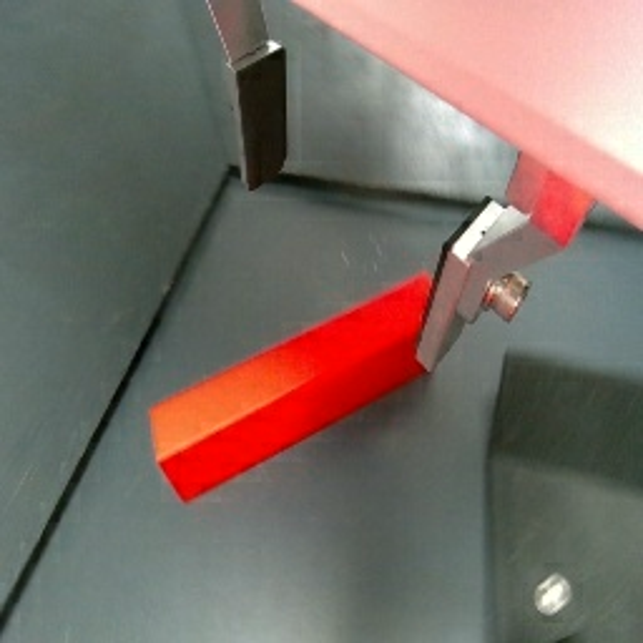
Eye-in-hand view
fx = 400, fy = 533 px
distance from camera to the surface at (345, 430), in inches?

8.4in

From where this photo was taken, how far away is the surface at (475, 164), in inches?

11.1in

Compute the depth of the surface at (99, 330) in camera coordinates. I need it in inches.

8.9in

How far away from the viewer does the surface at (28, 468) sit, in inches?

7.5in

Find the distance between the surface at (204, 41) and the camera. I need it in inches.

12.5in

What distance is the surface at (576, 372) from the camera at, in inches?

7.1in

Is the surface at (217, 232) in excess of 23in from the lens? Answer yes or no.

no

